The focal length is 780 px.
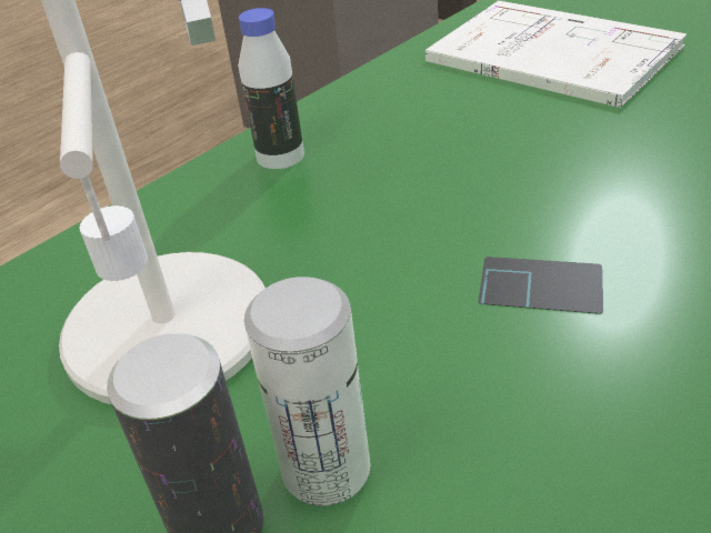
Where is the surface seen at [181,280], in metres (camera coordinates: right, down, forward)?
(-0.134, 0.011, 0.596)

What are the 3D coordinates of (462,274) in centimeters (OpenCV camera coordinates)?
(8.1, 0.6, 59.4)

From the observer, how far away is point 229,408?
0.373 meters

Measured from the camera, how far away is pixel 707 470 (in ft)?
1.464

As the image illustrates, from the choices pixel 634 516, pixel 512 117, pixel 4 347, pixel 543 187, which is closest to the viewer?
pixel 634 516

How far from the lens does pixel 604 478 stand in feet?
1.468

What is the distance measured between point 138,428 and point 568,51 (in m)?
0.661

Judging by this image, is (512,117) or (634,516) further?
(512,117)

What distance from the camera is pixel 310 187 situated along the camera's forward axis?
706 mm

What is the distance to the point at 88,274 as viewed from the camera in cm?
63.5

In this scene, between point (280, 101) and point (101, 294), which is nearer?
point (101, 294)

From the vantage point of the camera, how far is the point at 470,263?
0.603 metres

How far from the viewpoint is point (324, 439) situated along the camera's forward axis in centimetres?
40.6

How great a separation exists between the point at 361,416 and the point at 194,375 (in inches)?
4.34

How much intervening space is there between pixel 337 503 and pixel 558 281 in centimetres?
24.2

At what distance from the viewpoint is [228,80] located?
2.859m

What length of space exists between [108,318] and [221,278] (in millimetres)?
89

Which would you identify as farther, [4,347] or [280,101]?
[280,101]

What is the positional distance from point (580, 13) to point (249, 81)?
18.32 inches

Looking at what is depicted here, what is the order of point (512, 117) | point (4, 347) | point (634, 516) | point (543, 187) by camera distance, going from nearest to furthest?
point (634, 516) → point (4, 347) → point (543, 187) → point (512, 117)

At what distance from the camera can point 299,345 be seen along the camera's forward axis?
364mm

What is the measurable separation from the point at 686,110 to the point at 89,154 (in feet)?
1.969

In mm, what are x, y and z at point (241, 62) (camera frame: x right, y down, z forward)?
(-100, -179, 680)
